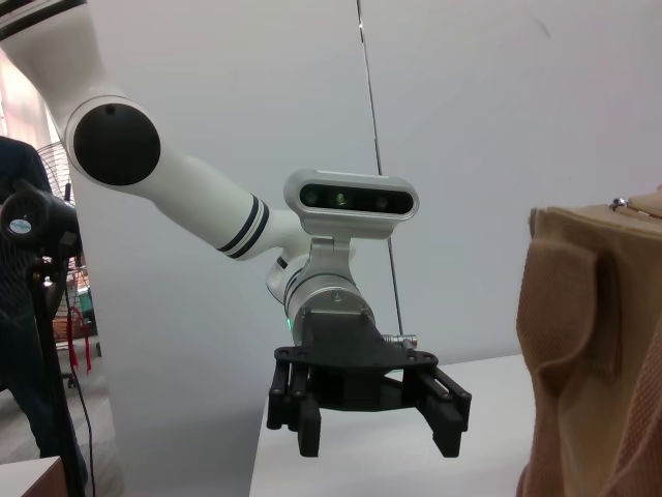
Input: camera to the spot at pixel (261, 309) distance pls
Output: 32.6 inches
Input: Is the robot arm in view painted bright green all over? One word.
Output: No
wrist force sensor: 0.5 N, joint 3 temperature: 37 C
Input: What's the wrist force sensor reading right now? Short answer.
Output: 0.5 N
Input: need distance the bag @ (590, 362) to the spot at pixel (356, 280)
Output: 21.3 inches
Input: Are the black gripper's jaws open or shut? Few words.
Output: Open
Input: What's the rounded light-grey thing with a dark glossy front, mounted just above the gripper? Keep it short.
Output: A camera module
